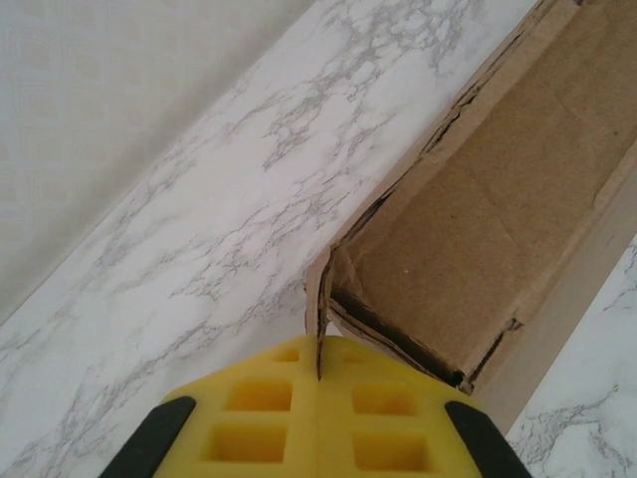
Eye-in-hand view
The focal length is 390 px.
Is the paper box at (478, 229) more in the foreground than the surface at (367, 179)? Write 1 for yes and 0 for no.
1
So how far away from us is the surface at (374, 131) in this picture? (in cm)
37 cm
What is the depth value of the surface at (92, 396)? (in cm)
32 cm
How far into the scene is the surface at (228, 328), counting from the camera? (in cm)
31 cm
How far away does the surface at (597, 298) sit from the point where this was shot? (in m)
0.22 m
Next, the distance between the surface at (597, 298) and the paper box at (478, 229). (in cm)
18 cm
